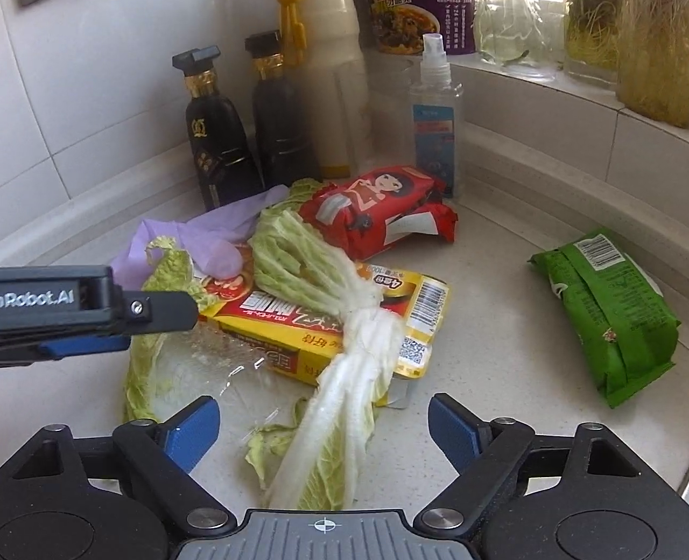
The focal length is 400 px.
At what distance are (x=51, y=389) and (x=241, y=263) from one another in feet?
0.536

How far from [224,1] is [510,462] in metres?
0.400

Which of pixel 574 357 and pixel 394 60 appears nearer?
pixel 574 357

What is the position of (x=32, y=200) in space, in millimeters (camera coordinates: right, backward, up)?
(-281, -284, 78)

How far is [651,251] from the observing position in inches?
8.28

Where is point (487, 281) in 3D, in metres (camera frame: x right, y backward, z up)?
(0.094, -0.256, 0.000)

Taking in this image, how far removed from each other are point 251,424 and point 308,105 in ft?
0.841

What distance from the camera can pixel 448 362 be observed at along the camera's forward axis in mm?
211

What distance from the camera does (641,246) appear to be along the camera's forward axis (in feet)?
0.708

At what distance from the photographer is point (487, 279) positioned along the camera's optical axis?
258 mm

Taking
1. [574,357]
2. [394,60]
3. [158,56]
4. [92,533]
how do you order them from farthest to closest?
[394,60], [158,56], [574,357], [92,533]

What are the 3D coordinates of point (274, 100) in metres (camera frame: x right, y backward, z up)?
(-0.055, -0.304, 0.146)

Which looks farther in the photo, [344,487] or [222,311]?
[222,311]

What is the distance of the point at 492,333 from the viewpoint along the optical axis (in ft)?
0.730

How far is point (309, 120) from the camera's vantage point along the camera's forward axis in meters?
0.329

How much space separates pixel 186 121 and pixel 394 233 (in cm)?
20.3

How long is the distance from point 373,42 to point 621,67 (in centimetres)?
24.3

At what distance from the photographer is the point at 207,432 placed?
0.365ft

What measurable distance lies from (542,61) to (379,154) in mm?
174

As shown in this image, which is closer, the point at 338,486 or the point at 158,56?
the point at 338,486

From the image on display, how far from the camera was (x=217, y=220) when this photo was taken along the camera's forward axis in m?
0.304

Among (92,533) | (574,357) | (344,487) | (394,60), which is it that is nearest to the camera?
(92,533)

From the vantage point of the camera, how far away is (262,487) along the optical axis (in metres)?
0.163
